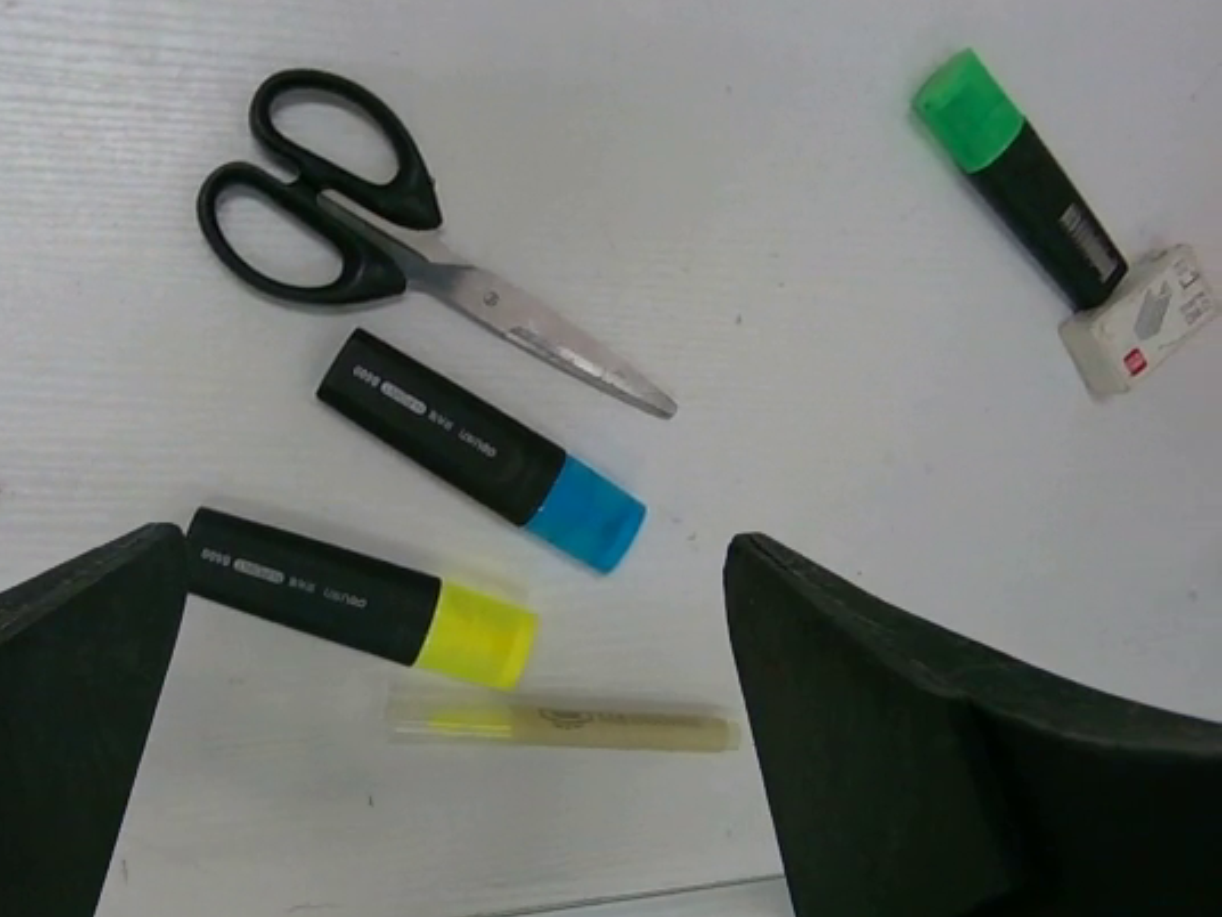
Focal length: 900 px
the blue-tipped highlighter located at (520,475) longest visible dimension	4.1 inches.
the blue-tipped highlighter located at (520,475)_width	1.0 inches.
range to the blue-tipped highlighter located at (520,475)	10.3 inches.
